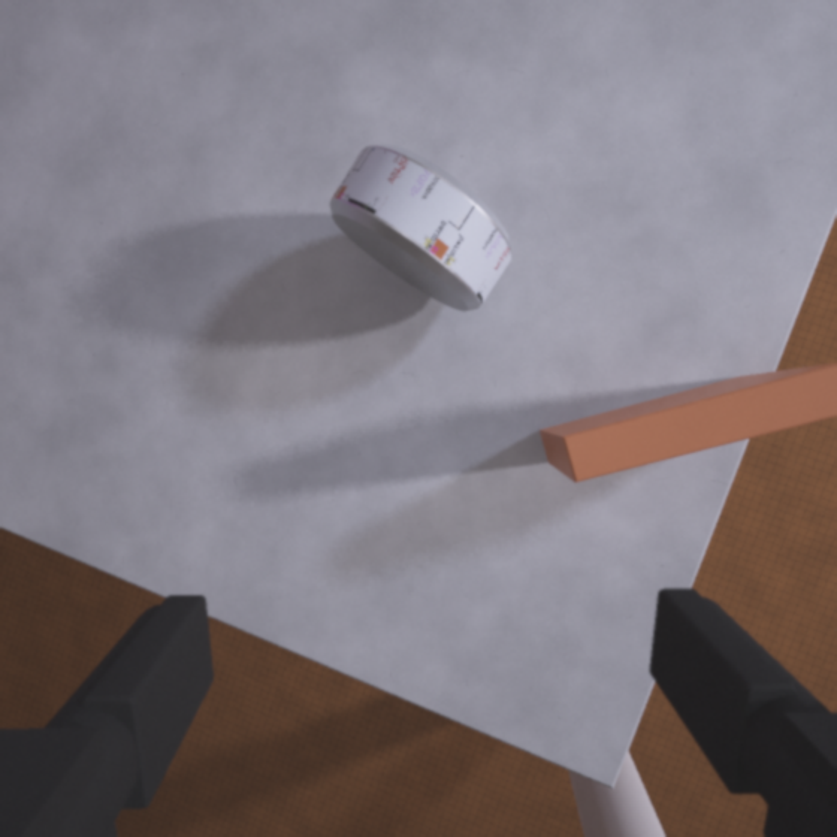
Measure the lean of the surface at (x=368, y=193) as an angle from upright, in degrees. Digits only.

67

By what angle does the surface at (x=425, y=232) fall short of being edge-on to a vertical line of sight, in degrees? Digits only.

72

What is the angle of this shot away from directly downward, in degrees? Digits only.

7

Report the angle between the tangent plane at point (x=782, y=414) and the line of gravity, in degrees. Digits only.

90

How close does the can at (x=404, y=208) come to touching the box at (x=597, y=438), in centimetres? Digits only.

6.8

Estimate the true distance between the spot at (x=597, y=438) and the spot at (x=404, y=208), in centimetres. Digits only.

11.8

